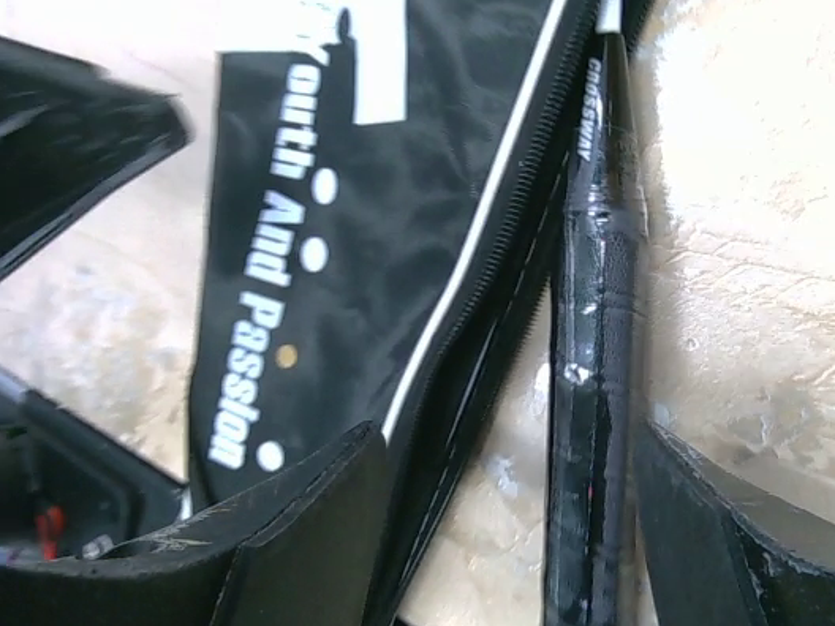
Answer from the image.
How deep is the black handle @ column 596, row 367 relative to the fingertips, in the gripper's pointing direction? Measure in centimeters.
About 2.3 cm.
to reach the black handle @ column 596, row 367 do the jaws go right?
yep
